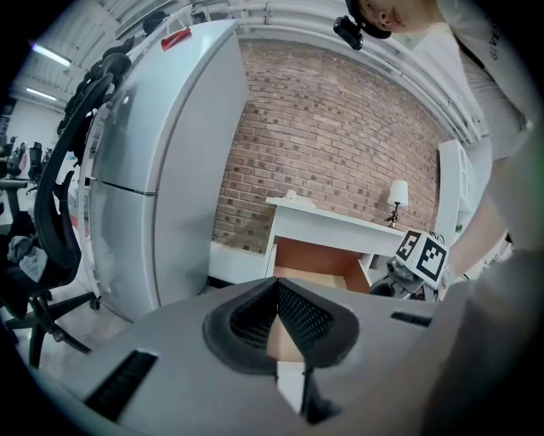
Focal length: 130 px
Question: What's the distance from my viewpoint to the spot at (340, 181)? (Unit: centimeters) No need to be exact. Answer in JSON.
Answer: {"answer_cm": 84}

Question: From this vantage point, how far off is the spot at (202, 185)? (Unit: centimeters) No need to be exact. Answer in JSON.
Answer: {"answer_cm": 57}

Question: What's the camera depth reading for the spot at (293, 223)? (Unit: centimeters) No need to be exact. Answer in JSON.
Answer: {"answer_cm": 33}

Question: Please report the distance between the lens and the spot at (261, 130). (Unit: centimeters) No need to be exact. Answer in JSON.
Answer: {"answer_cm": 81}

